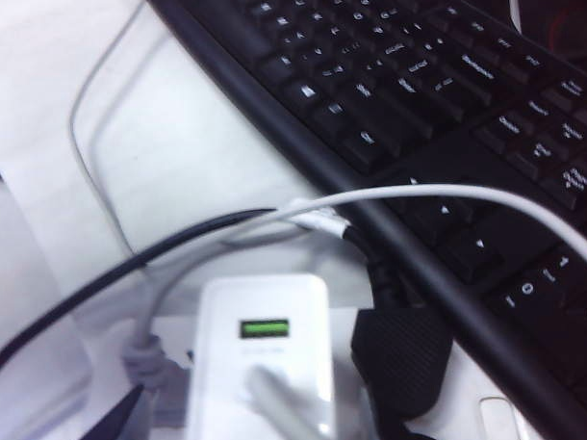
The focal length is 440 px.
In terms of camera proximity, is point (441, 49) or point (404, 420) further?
point (441, 49)

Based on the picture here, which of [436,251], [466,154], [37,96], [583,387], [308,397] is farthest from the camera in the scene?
[37,96]

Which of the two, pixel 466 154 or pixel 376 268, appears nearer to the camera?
pixel 376 268

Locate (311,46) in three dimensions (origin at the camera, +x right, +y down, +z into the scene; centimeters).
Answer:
(1.0, -9.7, 24.5)

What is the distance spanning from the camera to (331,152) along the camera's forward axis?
20.7 centimetres

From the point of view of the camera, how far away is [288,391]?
0.10 meters

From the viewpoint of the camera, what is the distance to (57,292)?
8.85 inches

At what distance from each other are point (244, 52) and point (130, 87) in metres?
0.10

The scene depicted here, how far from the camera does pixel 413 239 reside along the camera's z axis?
179mm

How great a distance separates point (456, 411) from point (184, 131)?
0.21m

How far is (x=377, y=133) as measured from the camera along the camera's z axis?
0.679ft

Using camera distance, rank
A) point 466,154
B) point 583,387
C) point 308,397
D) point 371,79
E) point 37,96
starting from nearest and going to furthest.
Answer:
point 308,397 → point 583,387 → point 466,154 → point 371,79 → point 37,96

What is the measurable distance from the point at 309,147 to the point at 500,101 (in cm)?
9.7

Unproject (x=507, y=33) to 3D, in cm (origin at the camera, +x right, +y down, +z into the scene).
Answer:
(12.0, -10.4, 24.5)

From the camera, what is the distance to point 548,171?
0.19 meters

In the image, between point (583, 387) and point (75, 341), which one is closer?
point (583, 387)

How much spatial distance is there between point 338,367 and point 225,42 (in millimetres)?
191

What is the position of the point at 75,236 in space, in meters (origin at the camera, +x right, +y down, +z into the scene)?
(-0.118, 0.009, 0.239)

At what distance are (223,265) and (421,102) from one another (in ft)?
0.41

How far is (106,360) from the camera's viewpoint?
7.85 inches

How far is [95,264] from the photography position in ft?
0.75

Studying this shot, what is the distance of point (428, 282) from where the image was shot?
0.17 metres

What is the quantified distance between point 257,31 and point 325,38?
0.04 metres
